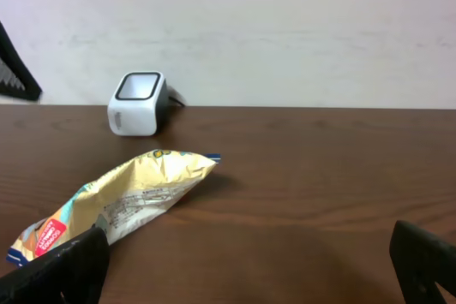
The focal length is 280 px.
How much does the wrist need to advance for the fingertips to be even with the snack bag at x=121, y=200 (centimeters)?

16.2

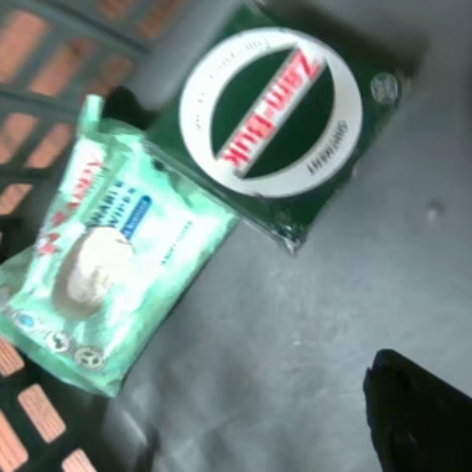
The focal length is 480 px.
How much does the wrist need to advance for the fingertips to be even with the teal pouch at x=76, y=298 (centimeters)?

8.8

